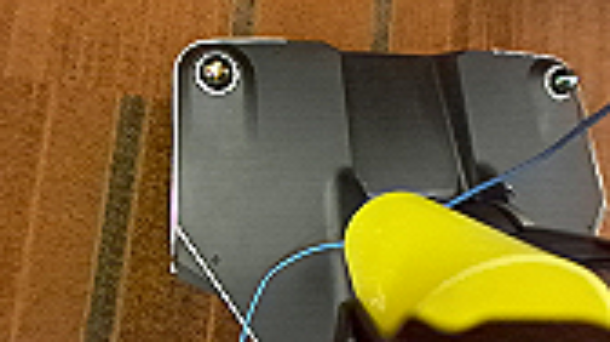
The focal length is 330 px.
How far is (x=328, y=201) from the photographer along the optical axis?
17.16 inches

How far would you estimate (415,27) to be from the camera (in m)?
0.820

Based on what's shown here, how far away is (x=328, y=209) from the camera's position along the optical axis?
1.422ft

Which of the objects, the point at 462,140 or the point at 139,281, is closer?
the point at 462,140

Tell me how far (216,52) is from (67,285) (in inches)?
21.21

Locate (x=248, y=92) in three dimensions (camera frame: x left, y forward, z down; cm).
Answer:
(7.5, 44.0, -10.5)

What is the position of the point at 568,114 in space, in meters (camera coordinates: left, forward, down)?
(-0.431, 0.539, -0.093)

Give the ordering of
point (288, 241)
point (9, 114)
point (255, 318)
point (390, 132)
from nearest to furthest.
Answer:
point (255, 318) < point (288, 241) < point (390, 132) < point (9, 114)

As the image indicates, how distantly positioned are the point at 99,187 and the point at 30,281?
0.689 ft

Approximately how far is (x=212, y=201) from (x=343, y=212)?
0.166 m

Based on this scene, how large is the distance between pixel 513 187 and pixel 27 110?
87.0cm

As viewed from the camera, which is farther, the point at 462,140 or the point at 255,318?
the point at 462,140

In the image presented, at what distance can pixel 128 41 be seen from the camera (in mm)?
670

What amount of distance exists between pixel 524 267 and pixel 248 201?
0.344m

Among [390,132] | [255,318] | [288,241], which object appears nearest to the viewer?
[255,318]

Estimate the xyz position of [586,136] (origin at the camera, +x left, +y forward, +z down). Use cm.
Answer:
(-45.6, 53.3, -5.6)

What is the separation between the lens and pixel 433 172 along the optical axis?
1.647ft

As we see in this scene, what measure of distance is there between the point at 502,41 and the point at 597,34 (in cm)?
33.2

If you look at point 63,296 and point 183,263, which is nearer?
point 183,263

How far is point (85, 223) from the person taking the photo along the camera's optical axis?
639 millimetres

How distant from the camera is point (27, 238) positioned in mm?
618

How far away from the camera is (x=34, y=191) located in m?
0.625

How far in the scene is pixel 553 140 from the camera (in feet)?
1.737
